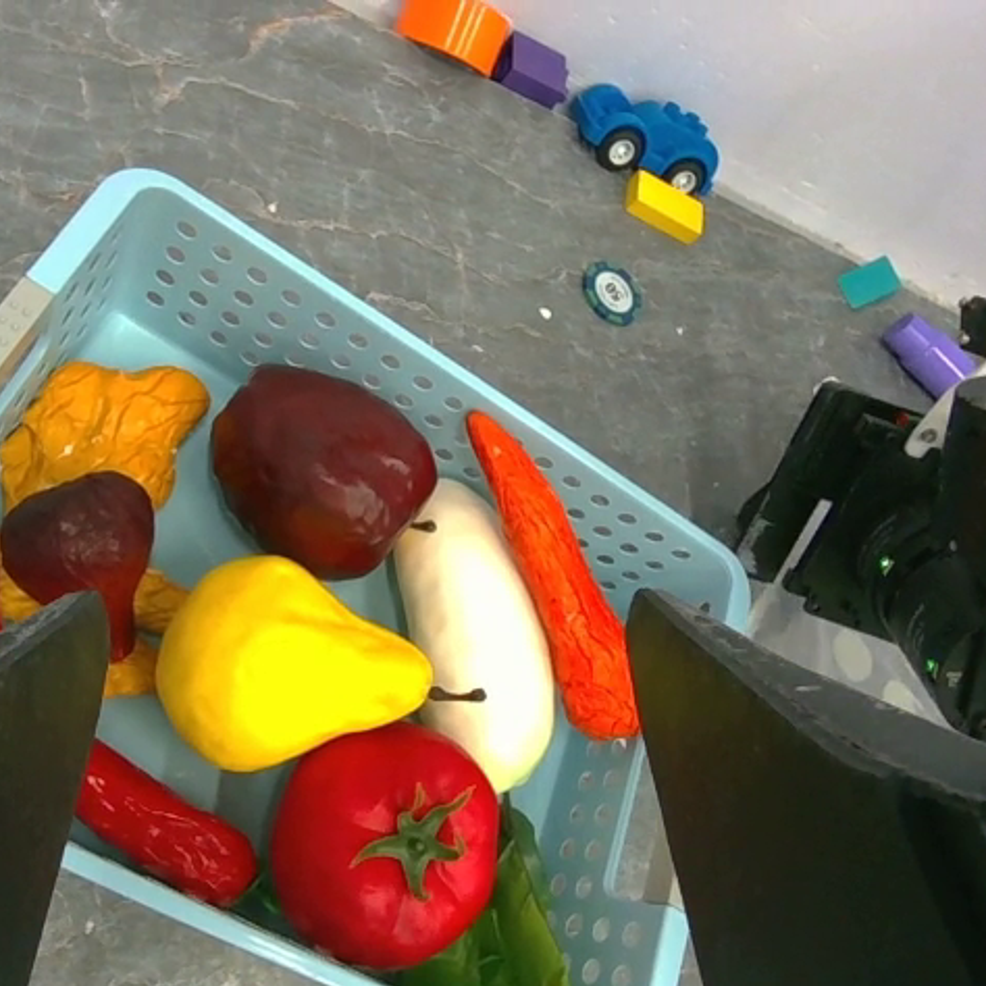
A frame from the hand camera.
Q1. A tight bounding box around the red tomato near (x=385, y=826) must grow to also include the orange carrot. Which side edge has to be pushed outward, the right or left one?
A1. right

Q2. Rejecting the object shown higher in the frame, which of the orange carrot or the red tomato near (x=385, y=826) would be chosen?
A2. the red tomato

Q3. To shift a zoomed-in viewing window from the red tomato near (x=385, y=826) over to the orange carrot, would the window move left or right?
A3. right

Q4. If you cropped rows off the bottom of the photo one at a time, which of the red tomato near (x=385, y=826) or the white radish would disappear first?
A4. the red tomato

